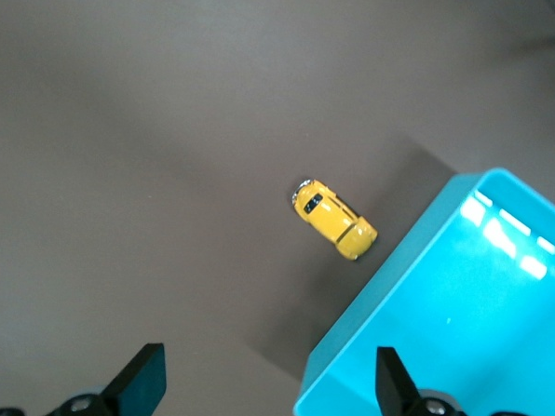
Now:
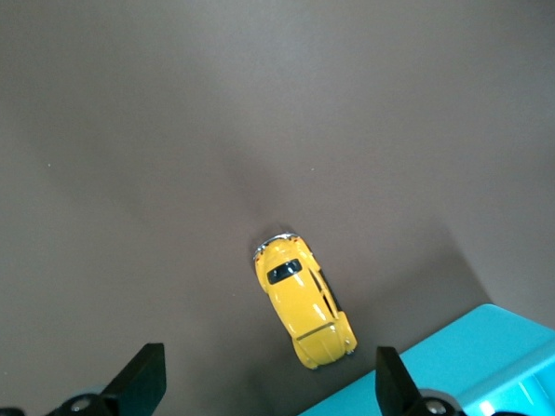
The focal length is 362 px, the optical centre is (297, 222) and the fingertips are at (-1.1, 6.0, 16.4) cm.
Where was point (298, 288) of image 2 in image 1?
[326, 211]
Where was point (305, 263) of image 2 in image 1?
[324, 194]
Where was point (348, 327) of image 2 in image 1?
[368, 224]
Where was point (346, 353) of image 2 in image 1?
[372, 241]
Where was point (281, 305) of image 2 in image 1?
[319, 225]
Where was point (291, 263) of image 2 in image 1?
[315, 197]
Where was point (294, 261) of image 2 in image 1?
[317, 195]
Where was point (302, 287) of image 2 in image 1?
[328, 209]
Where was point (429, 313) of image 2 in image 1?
[418, 196]
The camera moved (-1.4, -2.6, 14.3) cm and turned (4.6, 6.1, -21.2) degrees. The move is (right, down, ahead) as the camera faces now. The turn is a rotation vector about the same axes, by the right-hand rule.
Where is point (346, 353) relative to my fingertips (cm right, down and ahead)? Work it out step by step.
Same point in image 1: (372, 241)
Lens distortion: small
Corrected for the turn = (372, 241) rotated by (-4.6, -6.1, 21.2) degrees = (317, 288)
Disparity in y = 288 - 353 = -65 px
Pixels from centre = 288 - 222 = 66 px
Depth = (focal length · move down - pixels from centre · move ahead) / disparity = (362 · (-2.6) - 66 · 14.3) / (-65) = (-941.2 - 943.8) / (-65) = -1885 / (-65) = 29.0 cm
Right of the camera = (x - centre x) · depth / focal length = (346 - 297) · 29.0 / 362 = 3.9 cm
Down from the camera = (y - centre y) · depth / focal length = (353 - 222) · 29.0 / 362 = 10.5 cm
From the fingertips = (right, down, depth) - fingertips = (3.9, 10.5, 29.0) - (-1.1, 6.0, 16.4) = (5.0, 4.5, 12.6) cm
Would the fingertips close on that exact spot? no
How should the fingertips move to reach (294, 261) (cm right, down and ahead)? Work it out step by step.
Same point in image 1: (317, 195)
Lens distortion: small
Corrected for the turn = (317, 195) rotated by (-4.6, -6.1, 21.2) degrees = (282, 225)
Disparity in y = 225 - 261 = -36 px
Pixels from centre = 225 - 222 = 3 px
Depth = (focal length · move down - pixels from centre · move ahead) / disparity = (362 · (-2.6) - 3 · 14.3) / (-36) = (-941.2 - 42.9) / (-36) = -984.1 / (-36) = 27.3 cm
Right of the camera = (x - centre x) · depth / focal length = (294 - 297) · 27.3 / 362 = -0.2 cm
Down from the camera = (y - centre y) · depth / focal length = (261 - 222) · 27.3 / 362 = 2.9 cm
From the fingertips = (right, down, depth) - fingertips = (-0.2, 2.9, 27.3) - (-1.1, 6.0, 16.4) = (0.9, -3.1, 10.9) cm
Would the fingertips close on that exact spot? no
